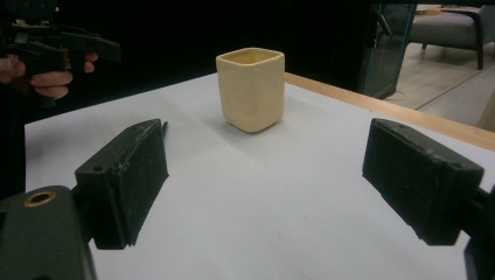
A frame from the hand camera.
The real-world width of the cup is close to 0.098 m.
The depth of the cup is 0.337 m.
